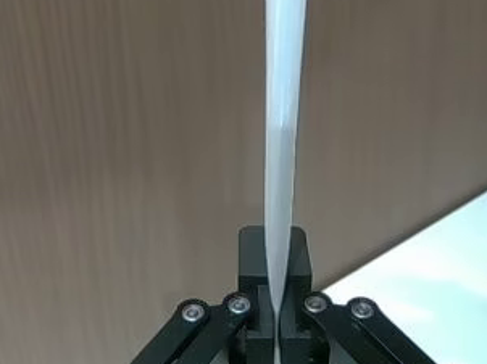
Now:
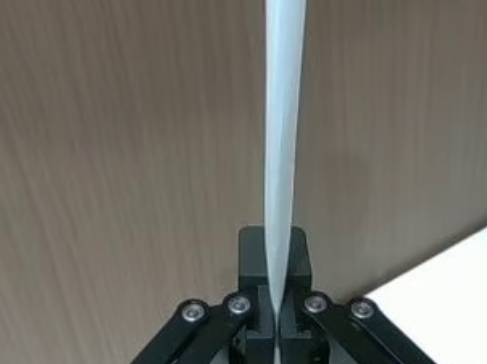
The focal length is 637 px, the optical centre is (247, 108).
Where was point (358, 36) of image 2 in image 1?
[241, 104]
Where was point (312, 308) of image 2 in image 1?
on the gripper
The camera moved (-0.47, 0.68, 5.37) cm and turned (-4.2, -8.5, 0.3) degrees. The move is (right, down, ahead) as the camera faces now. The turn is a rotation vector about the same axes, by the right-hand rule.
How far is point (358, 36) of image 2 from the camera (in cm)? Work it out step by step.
Same point in image 1: (241, 104)
Lens distortion: small
Corrected for the turn = (241, 104) rotated by (4.2, 8.5, -0.3) degrees = (336, 57)
Disparity in x = 336 - 358 = -22 px
Pixels from centre = 336 - 247 = 89 px
Depth = (focal length * move right - pixels from centre * move ahead) / disparity = (637 * (-0.47) - 89 * 5.37) / (-22) = (-299.39 - 477.93) / (-22) = -777.32 / (-22) = 35.3 cm
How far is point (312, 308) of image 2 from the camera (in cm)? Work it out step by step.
Same point in image 1: it moves with the camera, so can't triangulate
Depth ≈ 14.8 cm
